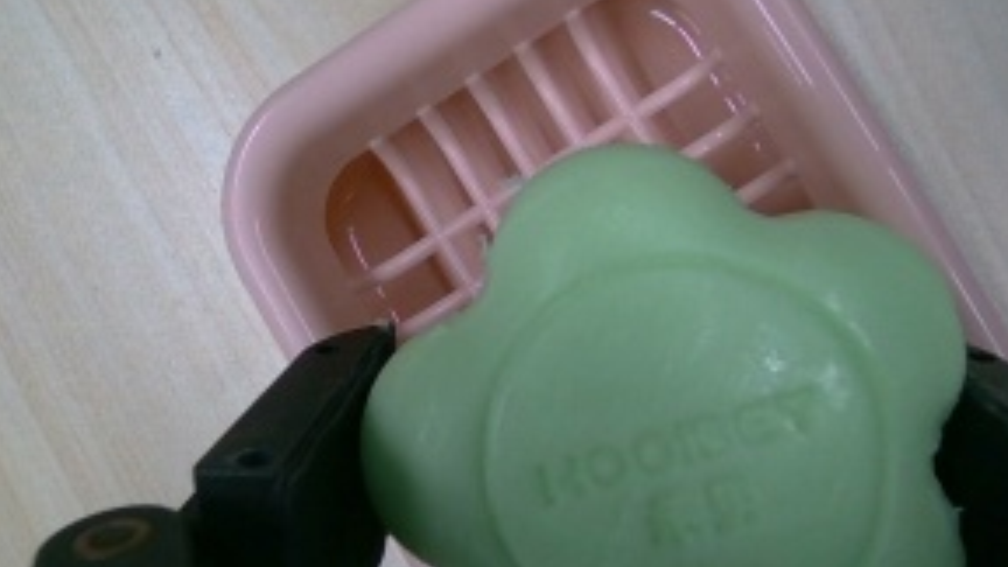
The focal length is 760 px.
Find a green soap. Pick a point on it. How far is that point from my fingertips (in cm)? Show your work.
Where the fingertips would meet: at (625, 362), depth ≈ 11.2 cm
Green soap: at (652, 435), depth ≈ 6.7 cm
Forward = object depth − fingertip depth = 6.7 − 11.2 = -4.5 cm
Right of the fingertips ≈ -0.1 cm
Down from the fingertips ≈ 0.4 cm
Straight-line distance = √(forward² + right² + down²) = √((-4.5)² + (-0.1)² + 0.4²) = 4.5 cm
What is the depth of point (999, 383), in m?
0.081
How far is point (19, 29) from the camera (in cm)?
14.2
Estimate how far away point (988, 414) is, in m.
0.078
